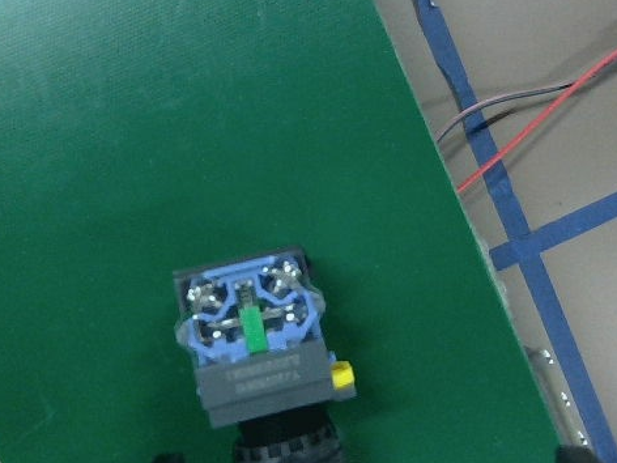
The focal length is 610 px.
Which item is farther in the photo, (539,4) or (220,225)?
(539,4)

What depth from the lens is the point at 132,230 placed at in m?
0.173

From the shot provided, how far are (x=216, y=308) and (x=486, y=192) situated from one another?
14.3cm

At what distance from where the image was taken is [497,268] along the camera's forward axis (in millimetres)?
250

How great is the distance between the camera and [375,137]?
0.575 feet

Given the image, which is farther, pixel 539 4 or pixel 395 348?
pixel 539 4

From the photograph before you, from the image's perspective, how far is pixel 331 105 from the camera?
0.175 metres

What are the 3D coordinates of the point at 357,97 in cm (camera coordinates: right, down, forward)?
(1.4, -3.8, 17.5)

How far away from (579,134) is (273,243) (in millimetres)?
152

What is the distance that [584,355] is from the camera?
253 mm

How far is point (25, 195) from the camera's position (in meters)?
0.172

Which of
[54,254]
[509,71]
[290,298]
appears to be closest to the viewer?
[290,298]

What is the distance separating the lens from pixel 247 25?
17.4 cm

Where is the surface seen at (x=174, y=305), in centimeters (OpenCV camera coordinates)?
(-3.8, 2.1, 17.3)

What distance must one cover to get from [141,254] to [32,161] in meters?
0.040

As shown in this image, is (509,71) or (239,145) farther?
(509,71)

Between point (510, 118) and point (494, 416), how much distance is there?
129 mm

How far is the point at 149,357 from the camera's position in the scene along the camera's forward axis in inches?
6.80

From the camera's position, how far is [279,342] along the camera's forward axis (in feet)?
0.479

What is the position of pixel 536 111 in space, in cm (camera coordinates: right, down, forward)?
(9.5, -5.0, 25.1)

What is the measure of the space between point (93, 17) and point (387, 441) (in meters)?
0.147

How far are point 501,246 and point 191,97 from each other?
0.470 feet

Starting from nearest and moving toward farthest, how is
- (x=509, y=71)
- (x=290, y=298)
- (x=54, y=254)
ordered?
1. (x=290, y=298)
2. (x=54, y=254)
3. (x=509, y=71)
